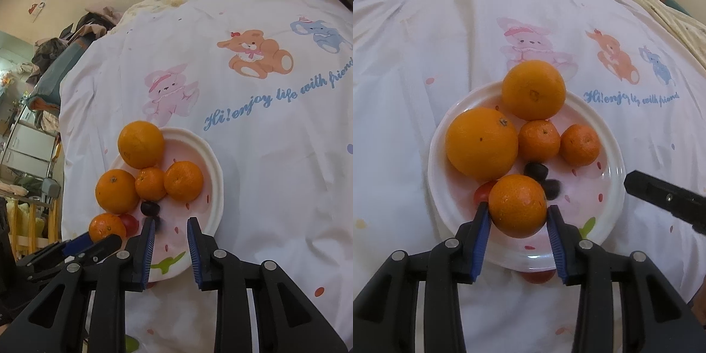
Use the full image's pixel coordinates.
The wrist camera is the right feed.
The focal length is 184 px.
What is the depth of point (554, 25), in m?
0.267
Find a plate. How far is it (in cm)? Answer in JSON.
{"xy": [613, 162], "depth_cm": 18.9}
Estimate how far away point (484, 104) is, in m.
0.187
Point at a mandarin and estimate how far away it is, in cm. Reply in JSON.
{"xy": [518, 210], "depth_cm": 10.4}
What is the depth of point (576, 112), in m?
0.207
